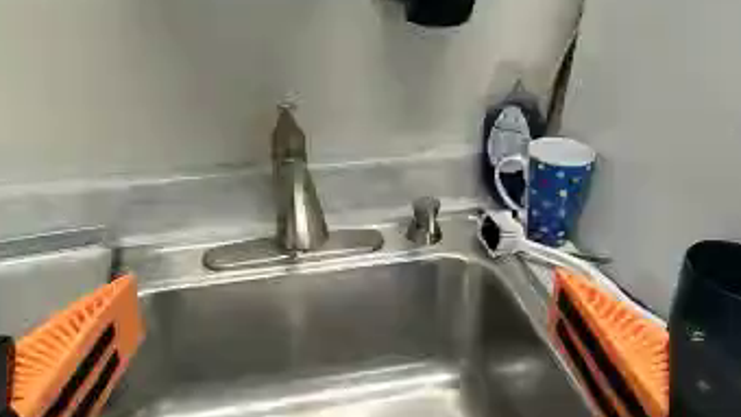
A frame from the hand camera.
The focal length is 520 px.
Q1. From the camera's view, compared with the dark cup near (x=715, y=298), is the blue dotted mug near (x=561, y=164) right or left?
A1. Left.

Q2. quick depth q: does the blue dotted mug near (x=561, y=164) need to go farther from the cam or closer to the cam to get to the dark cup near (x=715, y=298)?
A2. Closer.

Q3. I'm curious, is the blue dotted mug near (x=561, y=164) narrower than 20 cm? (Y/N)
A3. Y.

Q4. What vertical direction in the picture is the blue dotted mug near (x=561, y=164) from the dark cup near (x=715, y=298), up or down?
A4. Up.

